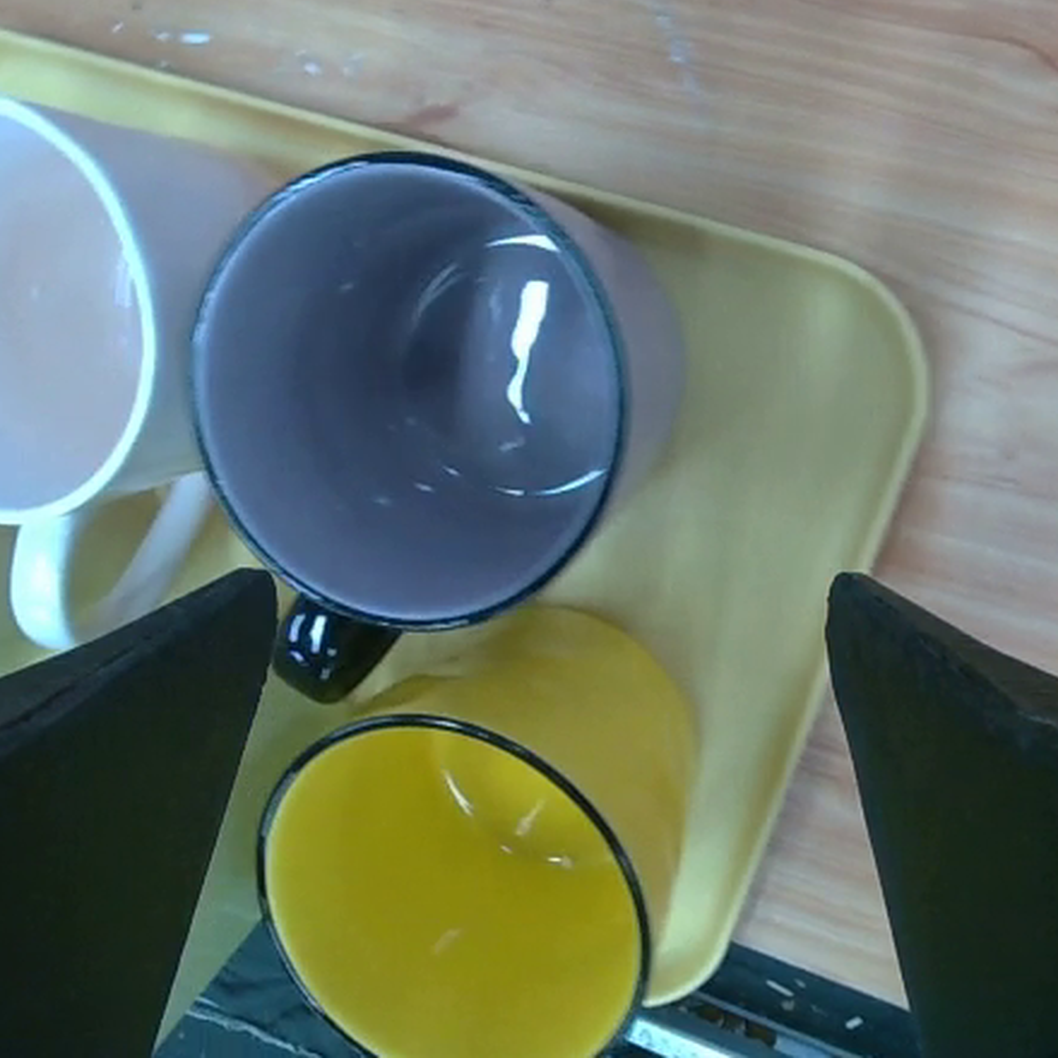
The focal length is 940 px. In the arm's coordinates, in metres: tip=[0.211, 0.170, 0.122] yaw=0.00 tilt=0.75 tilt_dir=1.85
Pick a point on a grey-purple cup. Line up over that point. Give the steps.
Grey-purple cup: at (441, 361)
Spot straight below the gripper: (585, 559)
Offset right in the image ~ -0.057 m
Offset up in the image ~ 0.033 m
Image right, in the arm's axes = (cos(yaw), sin(yaw)) = (cos(0.00), sin(0.00)) = (1.000, 0.000)
Image up, in the arm's axes = (-sin(yaw), cos(yaw)) = (0.000, 1.000)
Move = offset right * image right + offset up * image up = -0.057 * (1.000, 0.000) + 0.033 * (0.000, 1.000) = (-0.057, 0.033) m
New position = tip + move = (0.211, 0.170) + (-0.057, 0.033) = (0.154, 0.203) m
Length of the move = sqrt((-0.057)**2 + 0.033**2) = 0.066 m
Already lined up (within 0.02 m)? 0.066 >= 0.02, so no
